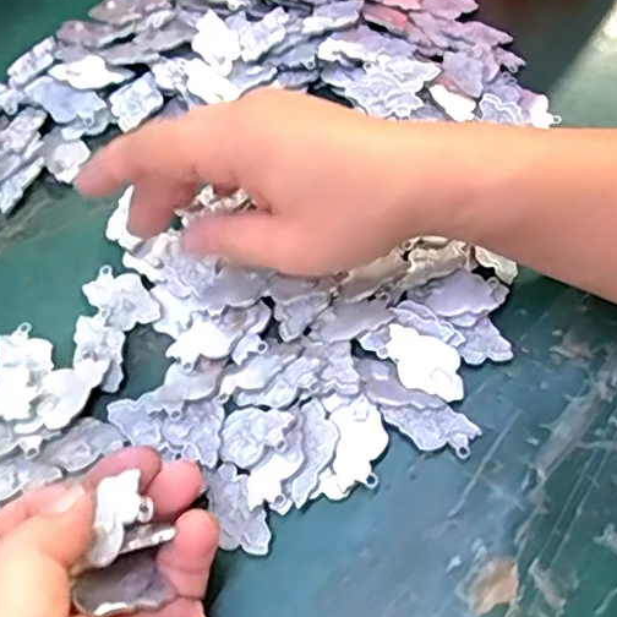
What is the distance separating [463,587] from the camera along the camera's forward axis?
10.54 inches

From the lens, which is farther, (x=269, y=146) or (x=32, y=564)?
(x=269, y=146)

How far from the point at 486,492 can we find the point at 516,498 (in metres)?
0.011

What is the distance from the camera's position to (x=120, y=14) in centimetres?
39.0

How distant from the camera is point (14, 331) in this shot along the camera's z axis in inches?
13.12

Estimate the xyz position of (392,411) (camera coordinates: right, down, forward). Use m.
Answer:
(0.035, 0.041, 0.291)

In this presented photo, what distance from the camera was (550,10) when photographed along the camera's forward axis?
0.380 meters

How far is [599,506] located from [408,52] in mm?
234

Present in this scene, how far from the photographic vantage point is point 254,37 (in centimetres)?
37.1

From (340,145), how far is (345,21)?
14.4cm

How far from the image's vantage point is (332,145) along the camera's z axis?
0.803 ft

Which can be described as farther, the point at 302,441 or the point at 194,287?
the point at 194,287

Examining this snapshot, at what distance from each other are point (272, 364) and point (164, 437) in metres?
0.049

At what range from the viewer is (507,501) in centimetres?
27.6

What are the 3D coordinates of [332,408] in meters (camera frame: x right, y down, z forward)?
(0.011, 0.039, 0.298)

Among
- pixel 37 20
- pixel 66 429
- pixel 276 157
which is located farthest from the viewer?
pixel 37 20

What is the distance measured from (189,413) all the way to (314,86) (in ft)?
0.585

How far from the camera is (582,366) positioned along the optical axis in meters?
0.293

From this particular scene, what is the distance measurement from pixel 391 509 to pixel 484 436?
0.046 m

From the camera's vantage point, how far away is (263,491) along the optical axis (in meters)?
0.280

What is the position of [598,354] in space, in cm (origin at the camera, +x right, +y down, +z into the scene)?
(12.4, 2.0, 29.4)

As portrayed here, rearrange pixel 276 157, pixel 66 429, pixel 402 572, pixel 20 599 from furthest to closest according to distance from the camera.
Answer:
pixel 66 429, pixel 402 572, pixel 276 157, pixel 20 599
